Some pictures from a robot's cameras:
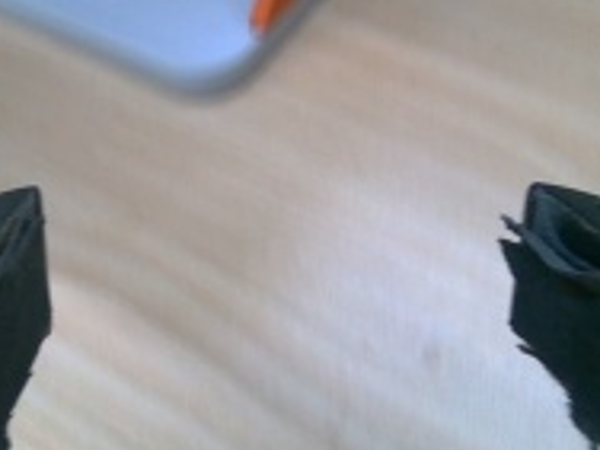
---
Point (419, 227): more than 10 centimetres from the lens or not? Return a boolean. True
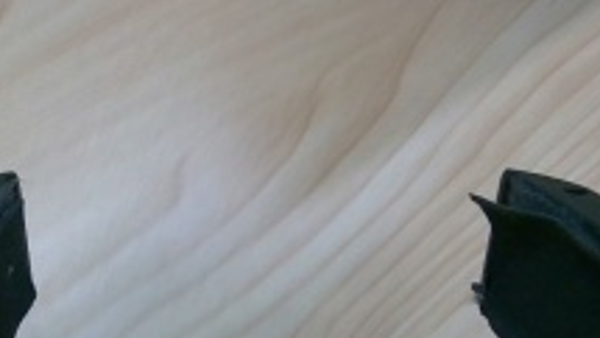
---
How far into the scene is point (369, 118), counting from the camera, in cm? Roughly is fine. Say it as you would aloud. Twenty centimetres.
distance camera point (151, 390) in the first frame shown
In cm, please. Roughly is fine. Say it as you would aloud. Twenty centimetres.
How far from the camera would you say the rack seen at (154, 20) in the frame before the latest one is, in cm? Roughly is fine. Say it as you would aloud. Twenty-six centimetres.
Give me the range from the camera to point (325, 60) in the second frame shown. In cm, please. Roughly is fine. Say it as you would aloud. Twenty-one centimetres.
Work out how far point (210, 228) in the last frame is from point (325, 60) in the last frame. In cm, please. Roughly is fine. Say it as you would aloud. Seven centimetres.
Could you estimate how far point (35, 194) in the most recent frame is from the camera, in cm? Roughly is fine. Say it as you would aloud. Eighteen centimetres.
